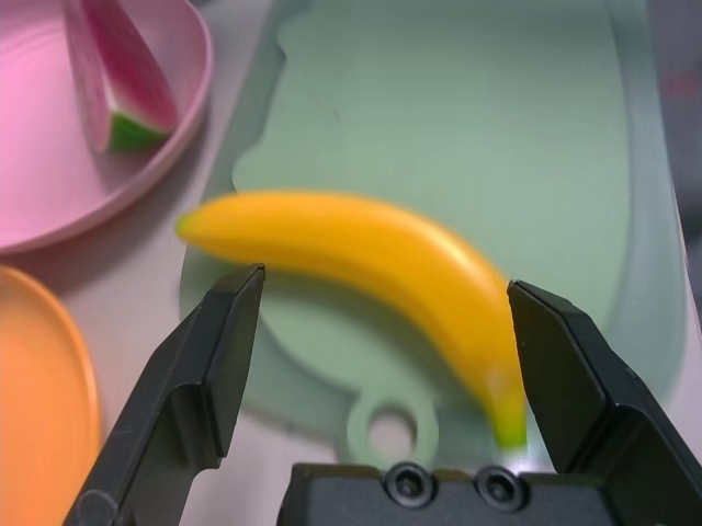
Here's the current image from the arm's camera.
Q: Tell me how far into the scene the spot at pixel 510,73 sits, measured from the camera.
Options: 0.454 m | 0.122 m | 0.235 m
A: 0.235 m
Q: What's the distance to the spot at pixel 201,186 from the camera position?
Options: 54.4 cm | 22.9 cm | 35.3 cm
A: 22.9 cm
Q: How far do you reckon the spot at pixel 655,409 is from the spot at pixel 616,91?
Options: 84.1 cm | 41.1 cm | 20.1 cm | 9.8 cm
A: 20.1 cm
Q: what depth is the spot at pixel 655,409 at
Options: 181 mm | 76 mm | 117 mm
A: 76 mm
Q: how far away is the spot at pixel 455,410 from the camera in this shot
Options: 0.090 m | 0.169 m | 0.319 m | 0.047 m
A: 0.169 m
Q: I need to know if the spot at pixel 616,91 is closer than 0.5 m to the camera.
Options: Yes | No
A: Yes
